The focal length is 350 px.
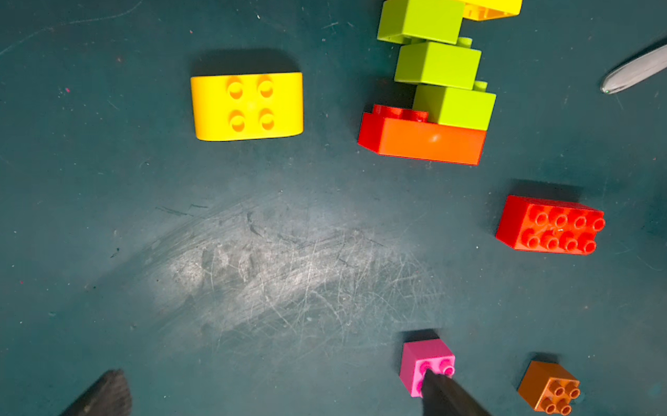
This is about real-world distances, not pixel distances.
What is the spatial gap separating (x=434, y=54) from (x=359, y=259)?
0.130 metres

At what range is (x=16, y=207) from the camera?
0.574 ft

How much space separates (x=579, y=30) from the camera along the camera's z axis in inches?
10.03

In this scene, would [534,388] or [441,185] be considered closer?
[441,185]

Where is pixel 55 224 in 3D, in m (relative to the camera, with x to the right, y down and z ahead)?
(-0.163, 0.009, 0.185)

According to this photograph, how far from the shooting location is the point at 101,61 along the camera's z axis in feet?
0.553

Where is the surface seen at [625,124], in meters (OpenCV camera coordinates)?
(0.207, -0.057, 0.291)

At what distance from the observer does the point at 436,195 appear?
0.260 meters

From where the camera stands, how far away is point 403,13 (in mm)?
187

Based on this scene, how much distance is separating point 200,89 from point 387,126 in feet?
0.337

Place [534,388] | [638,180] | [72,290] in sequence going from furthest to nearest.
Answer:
1. [534,388]
2. [638,180]
3. [72,290]

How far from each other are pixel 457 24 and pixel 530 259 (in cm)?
19.0

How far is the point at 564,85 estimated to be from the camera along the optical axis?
0.868ft

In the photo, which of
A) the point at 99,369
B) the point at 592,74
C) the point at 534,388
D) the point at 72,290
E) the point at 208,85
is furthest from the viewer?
the point at 534,388

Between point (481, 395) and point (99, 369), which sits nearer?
point (99, 369)

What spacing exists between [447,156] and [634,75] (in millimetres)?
163

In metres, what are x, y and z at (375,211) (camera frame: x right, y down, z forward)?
(0.026, 0.001, 0.248)

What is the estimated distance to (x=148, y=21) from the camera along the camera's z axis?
0.560 feet

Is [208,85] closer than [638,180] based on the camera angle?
Yes

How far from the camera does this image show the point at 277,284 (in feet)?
0.795

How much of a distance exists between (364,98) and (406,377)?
7.94 inches

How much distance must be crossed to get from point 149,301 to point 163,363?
0.047 meters

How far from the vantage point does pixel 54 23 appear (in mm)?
157
